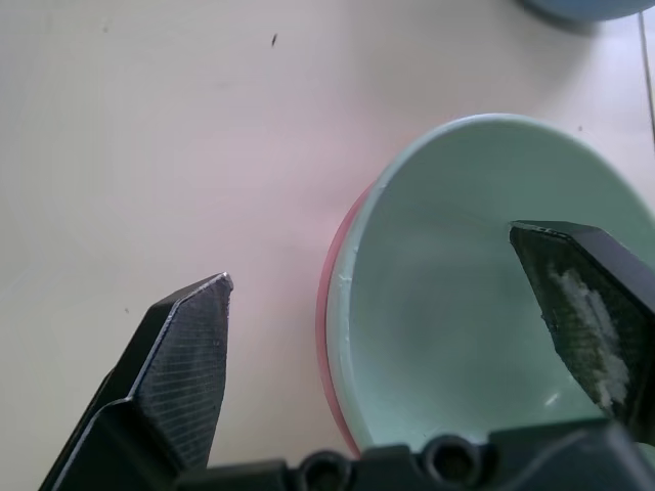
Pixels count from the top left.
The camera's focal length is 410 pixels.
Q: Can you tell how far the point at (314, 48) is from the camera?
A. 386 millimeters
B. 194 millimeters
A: B
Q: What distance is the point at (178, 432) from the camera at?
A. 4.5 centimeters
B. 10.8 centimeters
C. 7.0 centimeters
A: C
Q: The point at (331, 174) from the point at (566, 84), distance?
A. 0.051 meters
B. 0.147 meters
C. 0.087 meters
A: B
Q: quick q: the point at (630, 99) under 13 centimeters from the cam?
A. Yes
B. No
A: B
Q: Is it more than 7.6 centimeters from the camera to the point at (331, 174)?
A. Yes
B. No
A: A
